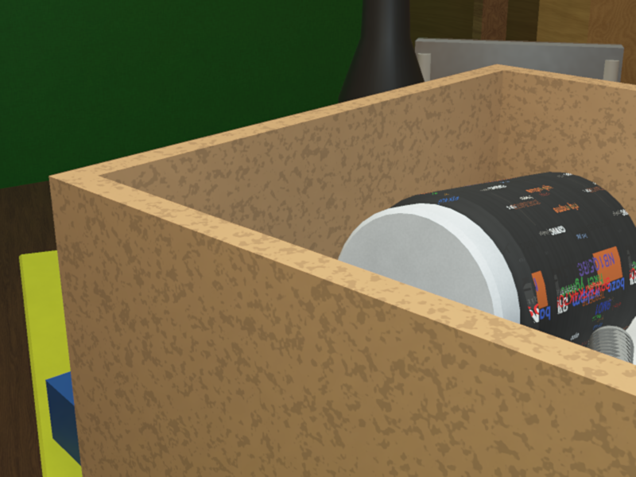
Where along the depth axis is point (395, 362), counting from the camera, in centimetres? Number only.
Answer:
25.2
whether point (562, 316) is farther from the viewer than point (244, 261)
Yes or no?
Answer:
yes
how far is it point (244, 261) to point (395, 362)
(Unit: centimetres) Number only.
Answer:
6.0
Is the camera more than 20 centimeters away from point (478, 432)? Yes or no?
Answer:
yes
